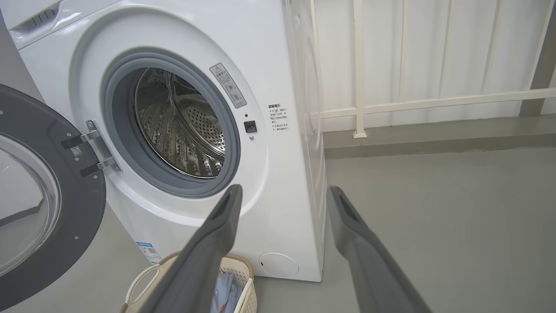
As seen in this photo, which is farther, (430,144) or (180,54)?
(430,144)

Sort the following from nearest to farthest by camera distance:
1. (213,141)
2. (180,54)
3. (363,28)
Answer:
1. (180,54)
2. (213,141)
3. (363,28)

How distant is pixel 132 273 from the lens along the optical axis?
699mm

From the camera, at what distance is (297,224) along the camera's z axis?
0.453 meters

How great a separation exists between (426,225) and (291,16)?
702mm

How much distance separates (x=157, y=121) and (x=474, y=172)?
3.893 ft

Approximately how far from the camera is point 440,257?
1.813ft

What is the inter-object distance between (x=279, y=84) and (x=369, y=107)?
848mm

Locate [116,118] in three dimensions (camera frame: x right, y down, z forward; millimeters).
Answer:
(-358, -89, 465)

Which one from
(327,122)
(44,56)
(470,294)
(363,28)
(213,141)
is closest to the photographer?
(44,56)

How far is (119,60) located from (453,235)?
92.8 cm

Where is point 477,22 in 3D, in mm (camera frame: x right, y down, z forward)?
(810, -549, 811)

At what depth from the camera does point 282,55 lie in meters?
0.304

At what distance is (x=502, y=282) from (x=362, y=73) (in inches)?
33.22

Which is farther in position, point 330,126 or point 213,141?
point 330,126

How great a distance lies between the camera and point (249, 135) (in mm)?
399

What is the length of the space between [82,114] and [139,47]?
0.242m

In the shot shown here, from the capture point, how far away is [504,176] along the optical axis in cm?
77.1

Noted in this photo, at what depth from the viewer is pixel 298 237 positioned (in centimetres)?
47.1

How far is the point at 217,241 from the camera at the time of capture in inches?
2.83

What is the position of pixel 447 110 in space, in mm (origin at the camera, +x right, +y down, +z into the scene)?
(880, -246, 1080)

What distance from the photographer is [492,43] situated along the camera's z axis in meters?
0.799

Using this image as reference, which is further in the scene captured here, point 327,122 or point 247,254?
point 327,122
